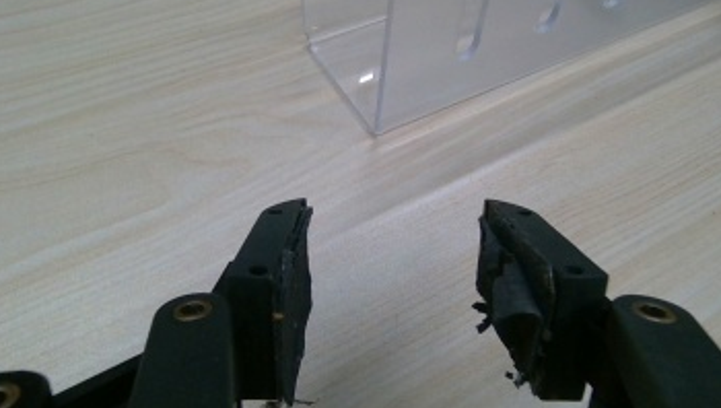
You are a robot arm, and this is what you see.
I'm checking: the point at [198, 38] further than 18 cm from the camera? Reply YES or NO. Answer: YES
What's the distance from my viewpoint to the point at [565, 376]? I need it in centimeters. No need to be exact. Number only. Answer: 8
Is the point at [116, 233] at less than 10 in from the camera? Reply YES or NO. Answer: YES
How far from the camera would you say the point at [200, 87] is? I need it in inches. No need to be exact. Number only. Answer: 8
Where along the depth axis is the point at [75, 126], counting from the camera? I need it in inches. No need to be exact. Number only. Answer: 8
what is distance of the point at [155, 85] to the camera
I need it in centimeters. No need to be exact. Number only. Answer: 21
